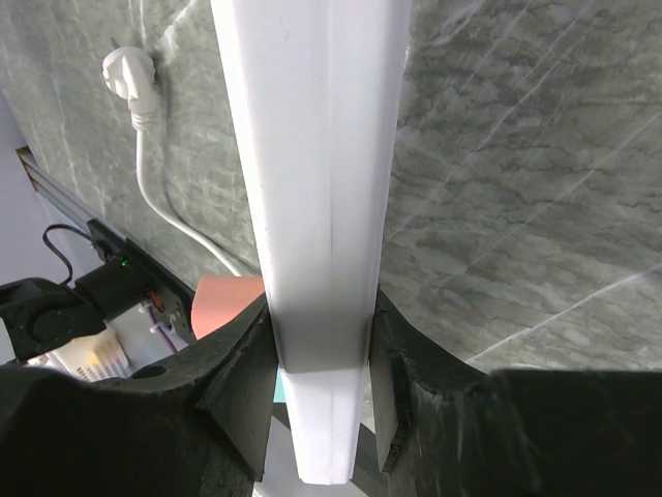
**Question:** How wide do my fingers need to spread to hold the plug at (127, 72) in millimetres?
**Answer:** In reality, the plug at (127, 72) is 27 millimetres wide.

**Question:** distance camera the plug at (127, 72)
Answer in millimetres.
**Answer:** As far as I can tell, the plug at (127, 72) is 257 millimetres from the camera.

